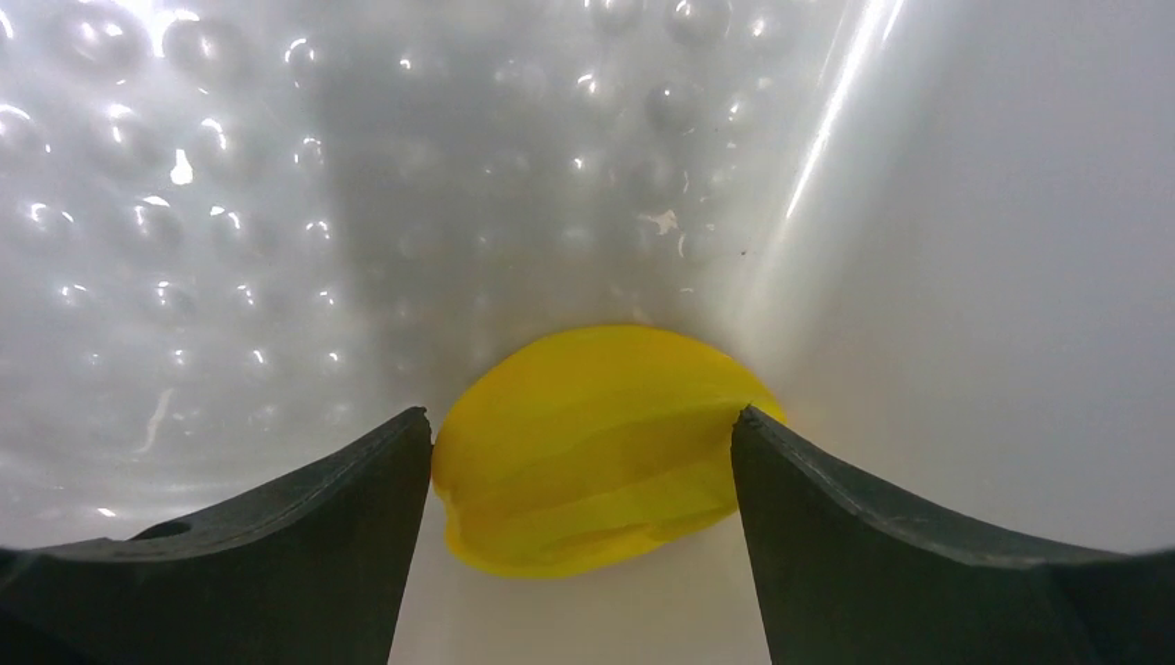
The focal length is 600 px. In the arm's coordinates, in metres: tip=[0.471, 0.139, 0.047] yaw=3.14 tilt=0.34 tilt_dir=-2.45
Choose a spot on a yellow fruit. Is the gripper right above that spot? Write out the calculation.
Yellow fruit: at (581, 456)
Where the gripper would land: (581, 415)
Error right in the picture: about -0.003 m
Error up in the picture: about -0.002 m
Picture right, in the arm's axes = (cos(yaw), sin(yaw)) = (cos(3.14), sin(3.14)) = (-1.000, 0.002)
Picture up, in the arm's axes = (-sin(yaw), cos(yaw)) = (-0.002, -1.000)
Move = error right * picture right + error up * picture up = -0.003 * (-1.000, 0.002) + (-0.002) * (-0.002, -1.000) = (0.003, 0.002) m
New position = tip + move = (0.471, 0.139) + (0.003, 0.002) = (0.474, 0.141) m
Distance to move = sqrt(0.003^2 + 0.002^2) = 0.004 m
Lined up (within 0.02 m)? 0.004 < 0.02, so yes
